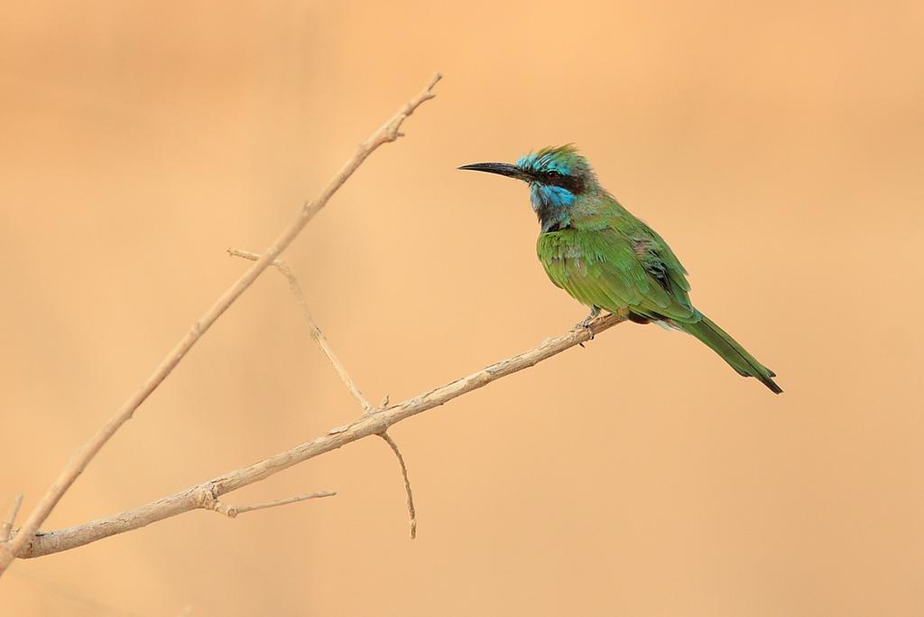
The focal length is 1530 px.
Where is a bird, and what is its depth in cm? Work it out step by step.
Pixel: (612, 253)
Edge pixels: (473, 163), (780, 391)
Span in the image = sqrt((780 - 473)^2 + (391 - 163)^2) = 382 px
Real span: about 16.5 cm
Distance from the camera = focal length * real span / span in the image = 1530 * 16.5 / 382 = 66.1 cm
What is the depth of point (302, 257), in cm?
52.9
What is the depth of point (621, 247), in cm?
65.6
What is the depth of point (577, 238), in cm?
66.7
